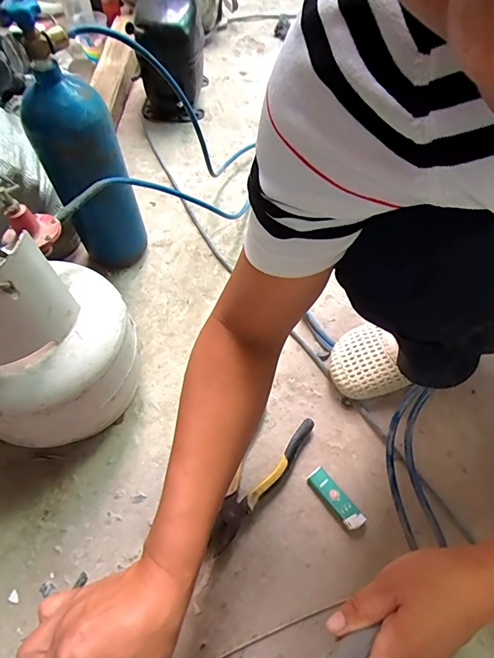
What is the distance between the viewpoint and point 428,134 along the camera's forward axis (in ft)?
0.54

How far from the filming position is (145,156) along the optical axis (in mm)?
868

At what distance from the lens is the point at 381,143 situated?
0.584ft

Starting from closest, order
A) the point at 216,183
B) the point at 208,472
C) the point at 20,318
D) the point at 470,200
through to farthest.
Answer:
the point at 470,200, the point at 208,472, the point at 20,318, the point at 216,183

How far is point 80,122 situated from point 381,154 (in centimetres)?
43.3

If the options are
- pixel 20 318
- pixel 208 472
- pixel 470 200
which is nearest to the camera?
pixel 470 200

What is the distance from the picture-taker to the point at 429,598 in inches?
11.02

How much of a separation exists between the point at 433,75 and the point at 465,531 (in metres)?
0.51

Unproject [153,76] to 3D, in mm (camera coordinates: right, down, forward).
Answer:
(-190, -516, 805)

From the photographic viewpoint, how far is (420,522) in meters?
0.47

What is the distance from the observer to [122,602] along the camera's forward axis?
286 millimetres

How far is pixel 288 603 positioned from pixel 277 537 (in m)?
0.07

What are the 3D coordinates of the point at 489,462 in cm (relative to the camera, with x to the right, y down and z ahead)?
(32.6, 18.0, 53.1)

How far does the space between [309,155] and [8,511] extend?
52.8cm

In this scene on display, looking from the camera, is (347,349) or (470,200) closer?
(470,200)

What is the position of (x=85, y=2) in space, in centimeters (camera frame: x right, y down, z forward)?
(-41.1, -82.8, 100.1)

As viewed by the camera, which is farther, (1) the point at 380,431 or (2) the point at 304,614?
(1) the point at 380,431

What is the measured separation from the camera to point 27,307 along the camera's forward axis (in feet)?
1.16

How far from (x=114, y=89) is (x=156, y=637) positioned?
3.275ft

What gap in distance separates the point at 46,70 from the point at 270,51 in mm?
877

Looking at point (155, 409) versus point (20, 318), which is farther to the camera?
point (155, 409)

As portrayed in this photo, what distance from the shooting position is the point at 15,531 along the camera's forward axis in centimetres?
46.7

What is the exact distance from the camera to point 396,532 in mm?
471
